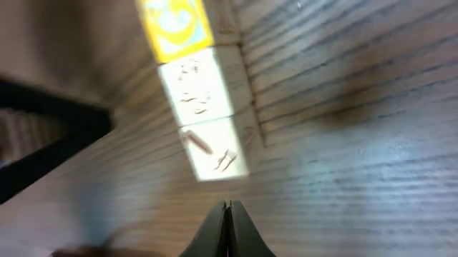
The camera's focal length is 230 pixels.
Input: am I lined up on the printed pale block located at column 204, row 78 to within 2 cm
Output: no
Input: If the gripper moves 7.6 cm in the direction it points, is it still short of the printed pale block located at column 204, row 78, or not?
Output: no
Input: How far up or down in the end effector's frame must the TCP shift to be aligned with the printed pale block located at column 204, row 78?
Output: up by 4.8 cm
